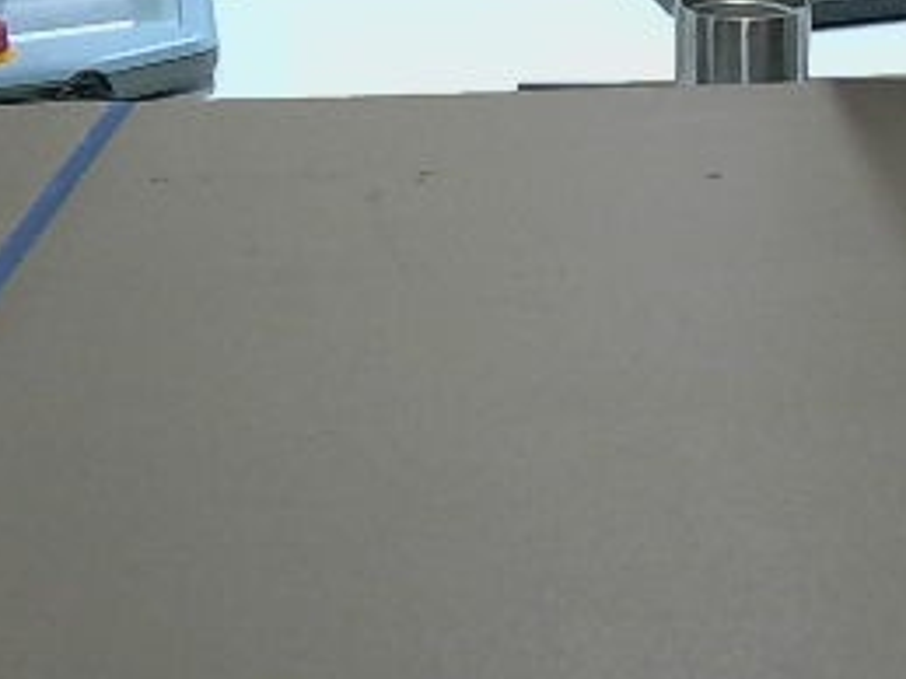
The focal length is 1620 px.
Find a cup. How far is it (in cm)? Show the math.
Position in the image: (739, 26)
Edges: (676, 31), (809, 31)
Apparent span = 809 − 676 = 133 px
Real span ≈ 5.5 cm
Distance from the camera = focal length × real span / apparent span = 1620 × 5.5 / 133 = 67.0 cm
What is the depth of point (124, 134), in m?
0.598
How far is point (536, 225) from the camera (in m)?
0.520
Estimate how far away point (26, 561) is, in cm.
36.4
